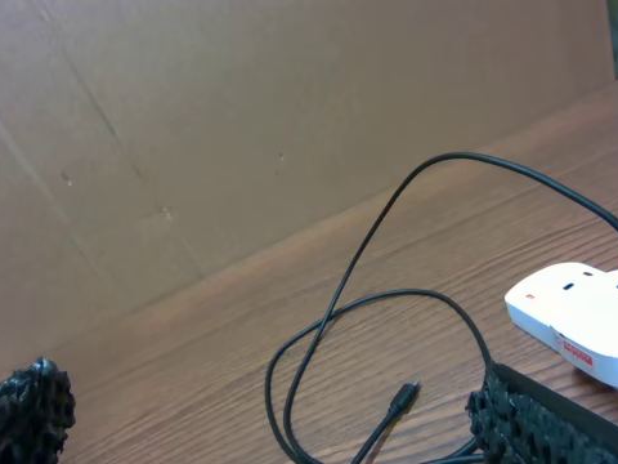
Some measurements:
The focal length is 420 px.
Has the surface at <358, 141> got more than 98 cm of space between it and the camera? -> no
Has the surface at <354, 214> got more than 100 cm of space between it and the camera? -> no
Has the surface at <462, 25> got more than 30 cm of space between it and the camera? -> yes
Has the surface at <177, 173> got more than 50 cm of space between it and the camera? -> yes
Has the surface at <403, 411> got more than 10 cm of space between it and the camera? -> yes
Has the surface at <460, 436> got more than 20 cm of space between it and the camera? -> yes
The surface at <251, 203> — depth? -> The z-distance from the camera to the surface at <251, 203> is 62.7 cm.
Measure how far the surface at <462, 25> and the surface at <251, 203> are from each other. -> The distance from the surface at <462, 25> to the surface at <251, 203> is 37.8 cm.
